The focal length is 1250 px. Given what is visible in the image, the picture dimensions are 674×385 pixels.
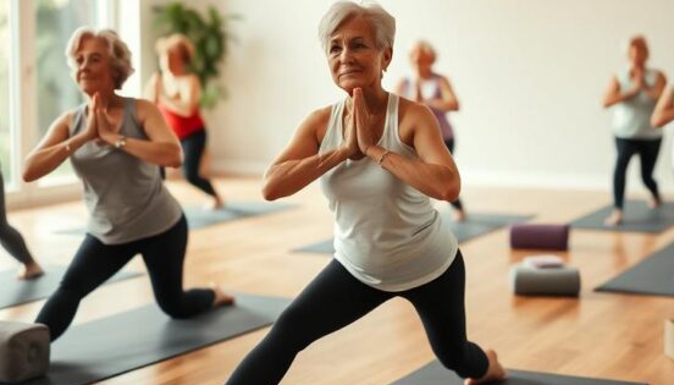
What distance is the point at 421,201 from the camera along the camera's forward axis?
319 cm

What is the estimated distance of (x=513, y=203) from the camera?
844cm

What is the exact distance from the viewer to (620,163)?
7.40 meters

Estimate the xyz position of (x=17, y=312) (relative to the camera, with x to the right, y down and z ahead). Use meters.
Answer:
(-1.26, 0.47, 4.96)

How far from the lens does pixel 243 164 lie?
34.6 feet

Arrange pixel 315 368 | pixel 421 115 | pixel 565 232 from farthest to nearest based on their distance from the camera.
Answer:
pixel 565 232 → pixel 315 368 → pixel 421 115

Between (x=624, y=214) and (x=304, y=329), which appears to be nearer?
(x=304, y=329)

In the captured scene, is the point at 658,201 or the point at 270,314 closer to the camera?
the point at 270,314

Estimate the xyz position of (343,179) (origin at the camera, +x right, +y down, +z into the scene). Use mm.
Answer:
(17, -33, 3108)

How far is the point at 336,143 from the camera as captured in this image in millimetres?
3103

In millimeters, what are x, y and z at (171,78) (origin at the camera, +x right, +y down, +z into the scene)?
(-1000, -687, 7559)

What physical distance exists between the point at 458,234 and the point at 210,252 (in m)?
1.43

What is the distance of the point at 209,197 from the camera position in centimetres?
843

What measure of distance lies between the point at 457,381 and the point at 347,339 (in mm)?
717

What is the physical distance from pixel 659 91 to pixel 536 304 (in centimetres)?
264

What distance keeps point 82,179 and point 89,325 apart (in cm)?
68

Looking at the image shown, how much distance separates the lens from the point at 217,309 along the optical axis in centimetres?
489

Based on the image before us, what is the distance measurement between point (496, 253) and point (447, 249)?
3.17 meters

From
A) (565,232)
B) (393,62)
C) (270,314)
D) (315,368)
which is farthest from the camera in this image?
(393,62)

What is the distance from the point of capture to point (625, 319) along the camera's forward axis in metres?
4.78

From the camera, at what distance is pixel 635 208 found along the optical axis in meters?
8.00

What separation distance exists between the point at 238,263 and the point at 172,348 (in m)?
1.83
